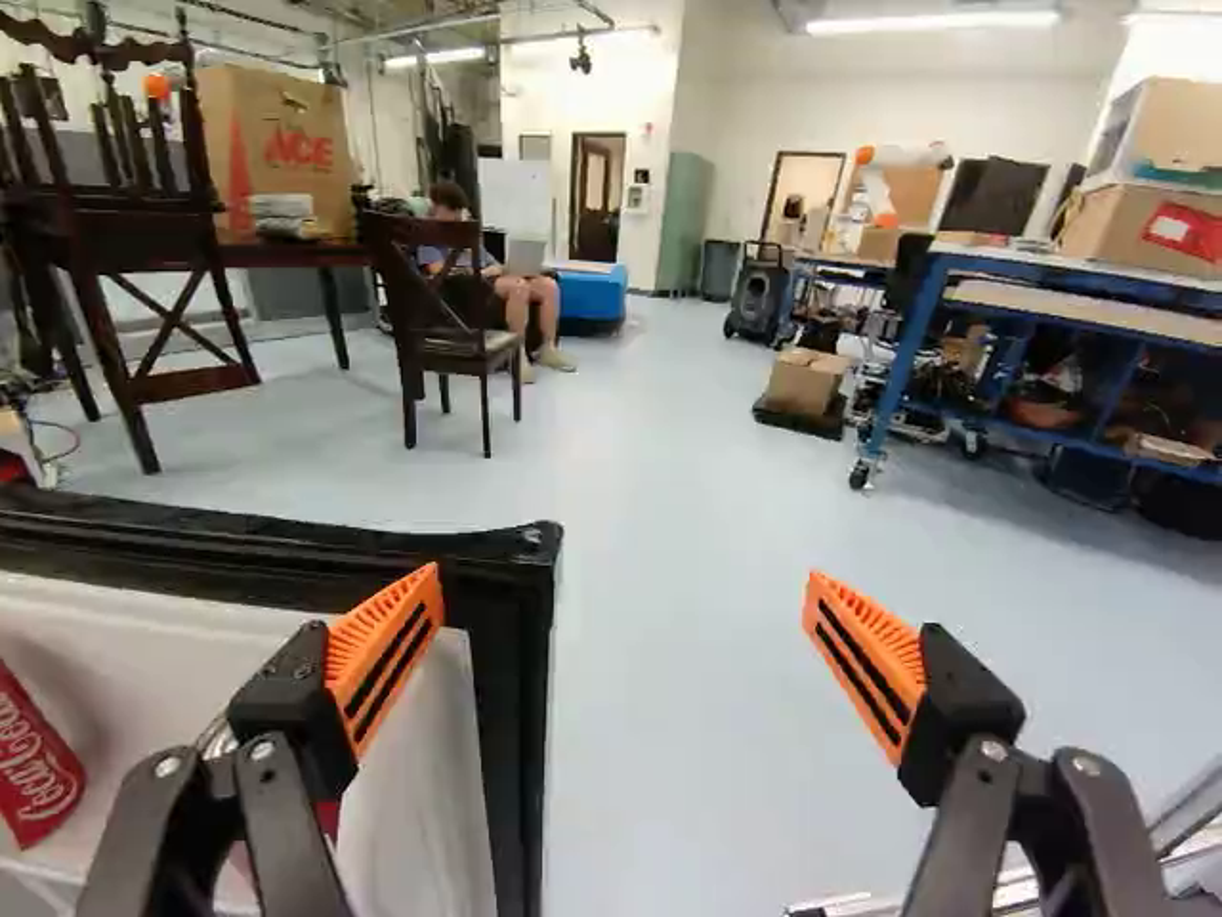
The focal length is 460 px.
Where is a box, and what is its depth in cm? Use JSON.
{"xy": [804, 383], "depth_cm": 276.6}
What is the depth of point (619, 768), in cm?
91.3
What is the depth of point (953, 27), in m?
5.35
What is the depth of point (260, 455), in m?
1.85
